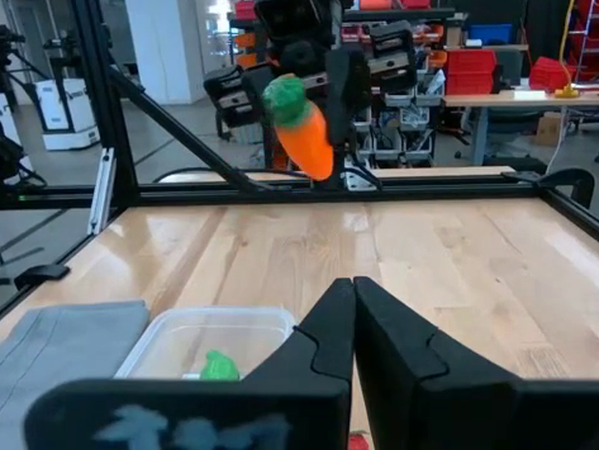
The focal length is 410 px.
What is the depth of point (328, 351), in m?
0.07
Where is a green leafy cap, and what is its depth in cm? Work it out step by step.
Location: (288, 105)
Opposite edges: (278, 78), (294, 126)
Size in the image = √((294 − 278)² + (126 − 78)²) = 51 px
True size ≈ 3.3 cm
Depth = focal length × true size / size in the image = 410 × 3.3 / 51 = 26.5 cm
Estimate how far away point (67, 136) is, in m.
3.60
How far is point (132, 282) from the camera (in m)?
0.50
